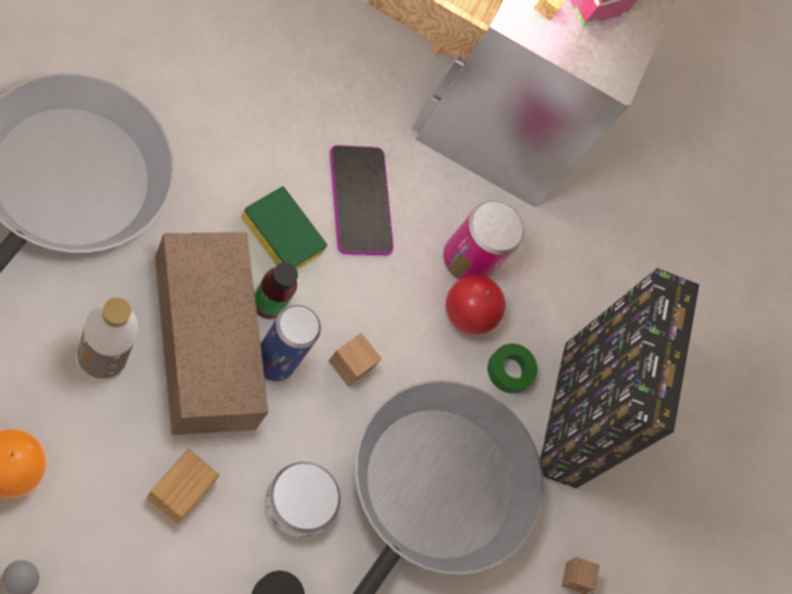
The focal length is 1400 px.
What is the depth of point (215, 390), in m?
1.604
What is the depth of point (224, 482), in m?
1.645
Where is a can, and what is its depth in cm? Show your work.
Position in the image: (483, 241)
Edge pixels: (462, 223), (504, 261)
Size in pixels = sqrt((504 - 462)**2 + (261 - 223)**2) = 57 px
Physical size ~ 7.1 cm
Distance from the camera = focal length * physical size / size in pixels = 1400 * 7.1 / 57 = 174.4 cm
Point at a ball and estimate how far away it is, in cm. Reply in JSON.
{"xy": [20, 577], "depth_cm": 150.2}
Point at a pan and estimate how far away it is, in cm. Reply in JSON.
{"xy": [78, 164], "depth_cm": 173.2}
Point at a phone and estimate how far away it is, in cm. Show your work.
Position in the image: (360, 200)
Edge pixels: (334, 202), (388, 197)
Size in pixels = sqrt((388 - 334)**2 + (202 - 197)**2) = 54 px
Physical size ~ 7.4 cm
Distance from the camera = focal length * physical size / size in pixels = 1400 * 7.4 / 54 = 191.9 cm
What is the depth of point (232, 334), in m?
1.635
